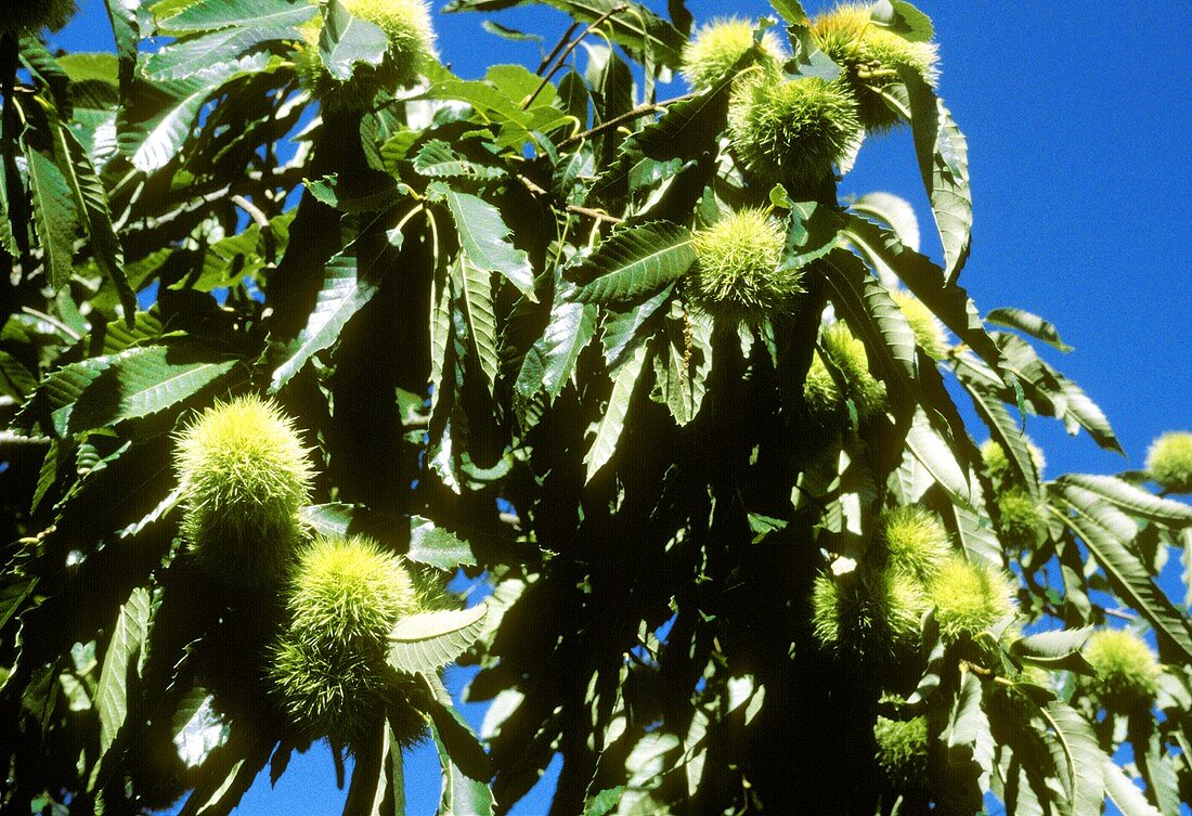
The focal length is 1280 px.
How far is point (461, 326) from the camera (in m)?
0.69
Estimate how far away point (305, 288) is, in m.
0.71
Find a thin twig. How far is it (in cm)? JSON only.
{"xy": [622, 119], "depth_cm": 75.3}
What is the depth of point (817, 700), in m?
0.77
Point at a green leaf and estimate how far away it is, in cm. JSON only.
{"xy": [942, 169], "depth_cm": 64.9}
